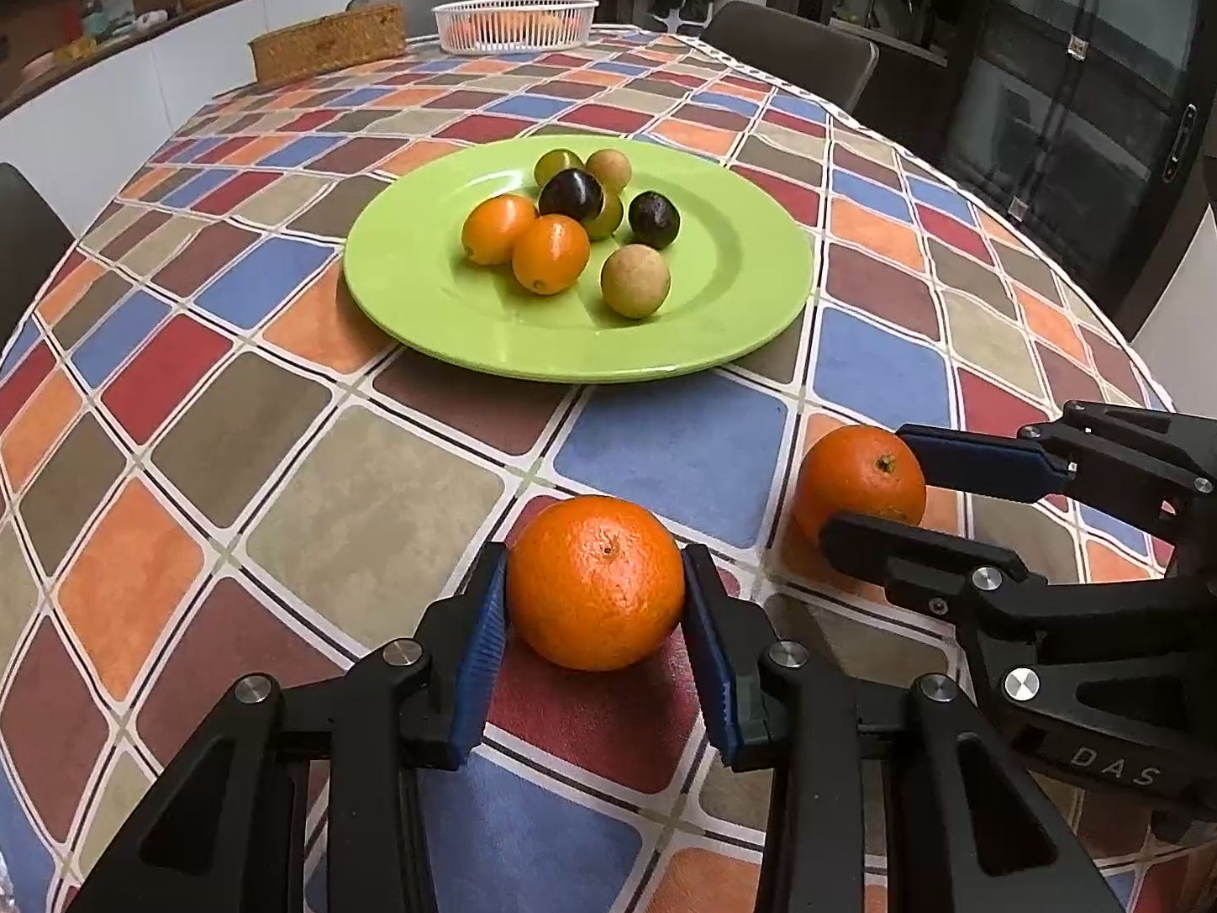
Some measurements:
(1) Would you say the orange at 595,582 is wider than 0.09 m?
Solution: No.
(2) Compute the norm of the vector from the green plate at 708,324 to the orange at 595,582. (Unit: metres) Roughly is fine.
Solution: 0.12
(3) The wicker box at 327,44 is how far from the white basket at 513,23 (metres)? Roughly is fine.
Solution: 0.29
